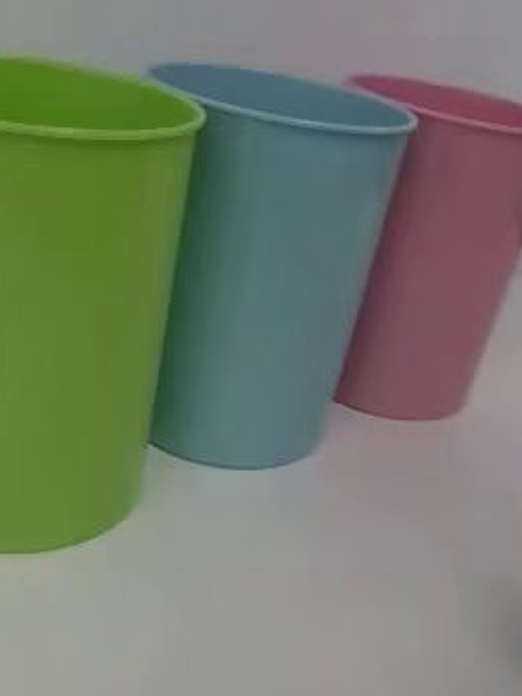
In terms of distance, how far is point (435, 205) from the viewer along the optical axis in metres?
0.566

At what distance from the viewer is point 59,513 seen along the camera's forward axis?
401mm

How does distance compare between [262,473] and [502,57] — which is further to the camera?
[502,57]

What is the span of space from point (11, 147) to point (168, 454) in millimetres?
254

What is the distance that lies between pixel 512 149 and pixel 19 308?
0.358 m

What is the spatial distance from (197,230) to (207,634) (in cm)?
21.4

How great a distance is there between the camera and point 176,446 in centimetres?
51.6

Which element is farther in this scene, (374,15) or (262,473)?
(374,15)

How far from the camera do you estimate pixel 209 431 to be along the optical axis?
1.662 feet

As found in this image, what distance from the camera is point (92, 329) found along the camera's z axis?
0.369 metres

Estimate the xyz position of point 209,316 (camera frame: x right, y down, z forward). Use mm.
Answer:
(-30, -17, 475)

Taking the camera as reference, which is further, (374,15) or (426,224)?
(374,15)

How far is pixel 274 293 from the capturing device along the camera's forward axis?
469 millimetres

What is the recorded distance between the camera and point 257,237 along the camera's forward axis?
0.450 m

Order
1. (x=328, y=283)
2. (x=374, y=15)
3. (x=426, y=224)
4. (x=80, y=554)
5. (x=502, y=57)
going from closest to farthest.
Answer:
(x=80, y=554) → (x=328, y=283) → (x=426, y=224) → (x=374, y=15) → (x=502, y=57)

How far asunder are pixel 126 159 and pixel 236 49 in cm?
28.4

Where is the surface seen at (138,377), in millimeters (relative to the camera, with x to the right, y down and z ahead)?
(-61, 15, 409)

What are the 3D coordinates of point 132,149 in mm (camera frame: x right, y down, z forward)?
(-52, -79, 338)

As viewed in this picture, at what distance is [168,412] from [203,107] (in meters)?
0.188

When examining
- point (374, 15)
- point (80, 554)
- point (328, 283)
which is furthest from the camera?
point (374, 15)

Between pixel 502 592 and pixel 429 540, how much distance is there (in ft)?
0.178

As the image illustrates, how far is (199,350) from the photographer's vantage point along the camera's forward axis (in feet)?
1.597

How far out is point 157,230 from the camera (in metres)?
0.378
